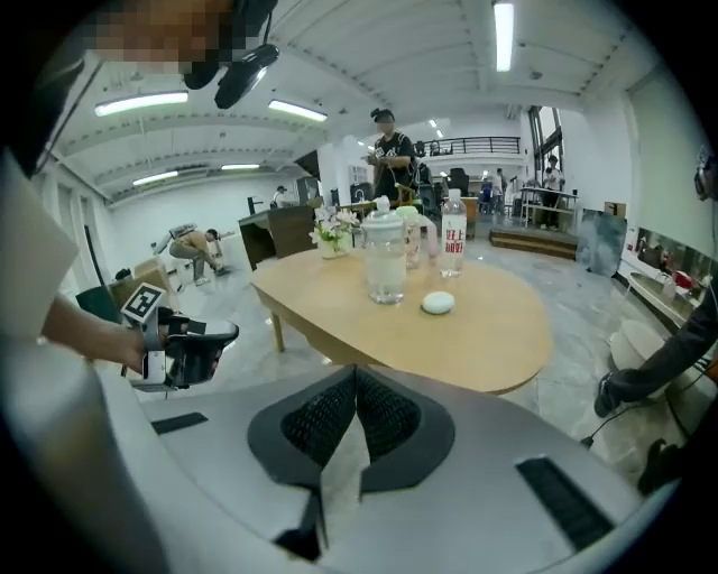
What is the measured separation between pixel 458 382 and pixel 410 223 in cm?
41.1

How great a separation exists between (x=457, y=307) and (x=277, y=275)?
0.583 metres

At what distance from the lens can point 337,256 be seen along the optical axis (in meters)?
0.702

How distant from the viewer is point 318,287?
0.456 meters

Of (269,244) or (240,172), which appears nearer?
(269,244)

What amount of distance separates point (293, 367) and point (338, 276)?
1.798 ft

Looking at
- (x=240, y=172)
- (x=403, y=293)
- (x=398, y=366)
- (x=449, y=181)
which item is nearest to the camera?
(x=398, y=366)

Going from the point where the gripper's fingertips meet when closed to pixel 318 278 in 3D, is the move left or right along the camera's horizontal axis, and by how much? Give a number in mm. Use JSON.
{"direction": "left", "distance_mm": 122}

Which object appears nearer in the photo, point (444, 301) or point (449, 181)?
point (444, 301)

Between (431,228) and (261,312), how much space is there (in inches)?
52.60

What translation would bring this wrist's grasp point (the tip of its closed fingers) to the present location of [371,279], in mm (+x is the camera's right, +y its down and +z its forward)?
(31, -60, 228)

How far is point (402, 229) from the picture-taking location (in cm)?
29.0

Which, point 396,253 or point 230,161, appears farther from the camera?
point 230,161

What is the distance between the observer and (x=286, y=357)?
80.4 cm

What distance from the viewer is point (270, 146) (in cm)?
365.9

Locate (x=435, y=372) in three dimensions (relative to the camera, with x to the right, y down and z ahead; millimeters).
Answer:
(93, 110, 184)

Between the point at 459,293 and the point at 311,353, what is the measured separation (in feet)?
2.444

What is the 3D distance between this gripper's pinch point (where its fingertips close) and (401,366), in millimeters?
124

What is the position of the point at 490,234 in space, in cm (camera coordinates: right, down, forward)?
(229.6, -85.2, 248.1)

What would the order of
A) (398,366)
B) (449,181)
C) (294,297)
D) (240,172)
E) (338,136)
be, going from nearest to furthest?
(398,366) < (294,297) < (449,181) < (338,136) < (240,172)

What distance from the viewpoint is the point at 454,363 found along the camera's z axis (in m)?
0.190

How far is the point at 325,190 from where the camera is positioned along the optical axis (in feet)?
14.893

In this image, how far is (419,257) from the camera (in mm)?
505

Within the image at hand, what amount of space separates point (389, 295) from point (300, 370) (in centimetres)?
64.3

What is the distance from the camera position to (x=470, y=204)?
243.5cm

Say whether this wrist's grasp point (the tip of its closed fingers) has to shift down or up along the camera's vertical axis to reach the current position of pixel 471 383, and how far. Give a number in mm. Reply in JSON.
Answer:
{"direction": "down", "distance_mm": 64}

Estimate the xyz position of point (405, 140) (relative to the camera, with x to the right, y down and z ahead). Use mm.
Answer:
(417, -1301, 1247)
